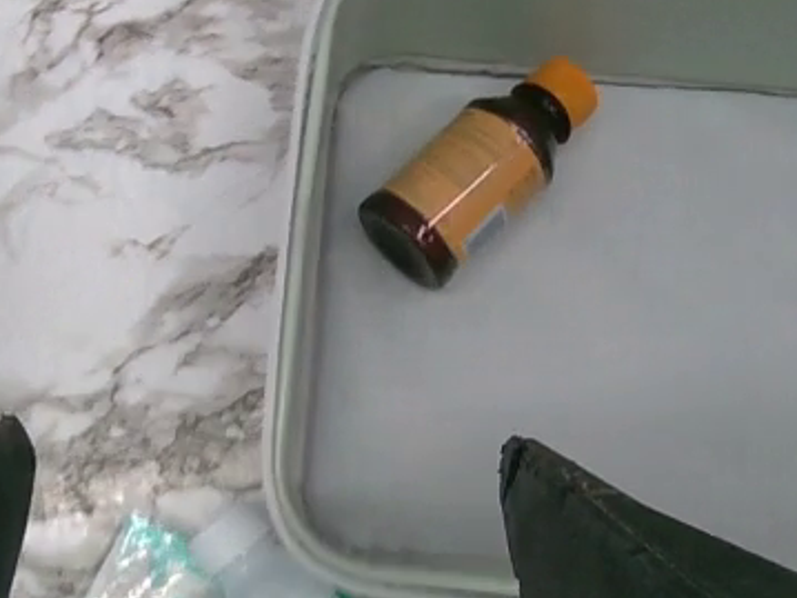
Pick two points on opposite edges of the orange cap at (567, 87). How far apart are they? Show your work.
Real span ≈ 2.6 cm
Edge pixels: (544, 64), (591, 112)
Span in the image = √((591 − 544)² + (112 − 64)²) = 67 px
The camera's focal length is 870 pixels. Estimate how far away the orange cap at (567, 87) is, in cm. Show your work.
Distance = focal length × real span / span in the image = 870 × 2.6 / 67 = 33.8 cm
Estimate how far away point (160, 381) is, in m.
0.363
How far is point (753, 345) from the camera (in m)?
0.350
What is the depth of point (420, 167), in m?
0.322
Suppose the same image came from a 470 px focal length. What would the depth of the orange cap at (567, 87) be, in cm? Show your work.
Distance = focal length × real span / span in the image = 470 × 2.6 / 67 = 18.2 cm
